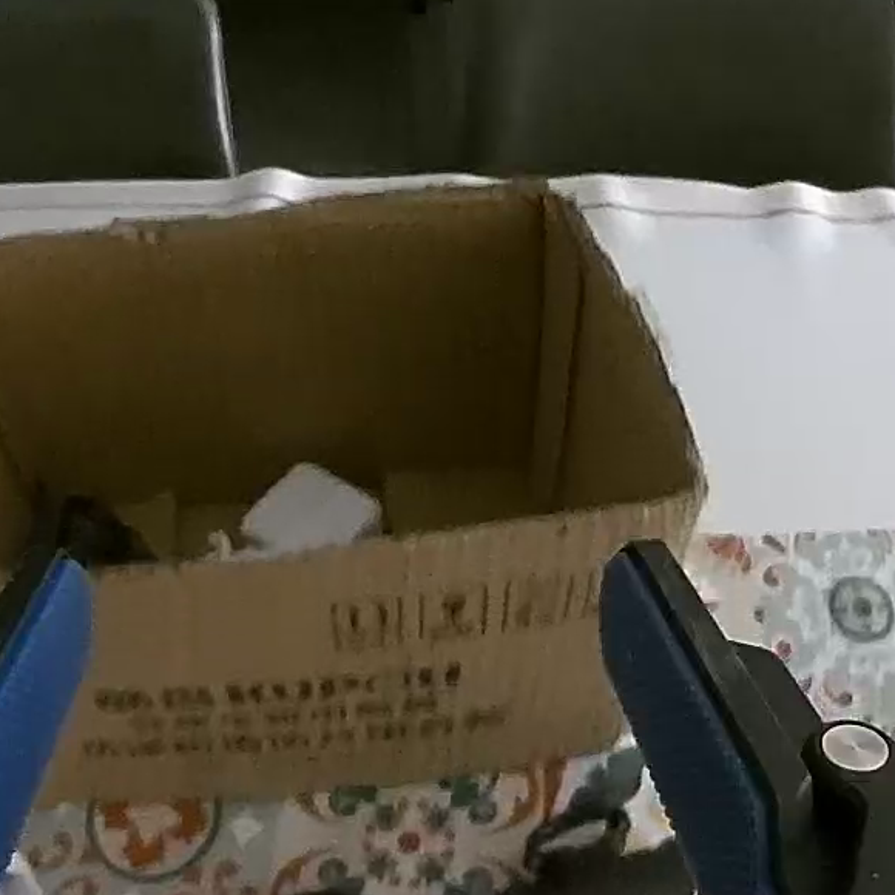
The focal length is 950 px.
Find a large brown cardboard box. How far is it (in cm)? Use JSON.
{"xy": [443, 347], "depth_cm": 36.6}
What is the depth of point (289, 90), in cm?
238.7
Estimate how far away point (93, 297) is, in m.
0.338
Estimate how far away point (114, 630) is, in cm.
22.5
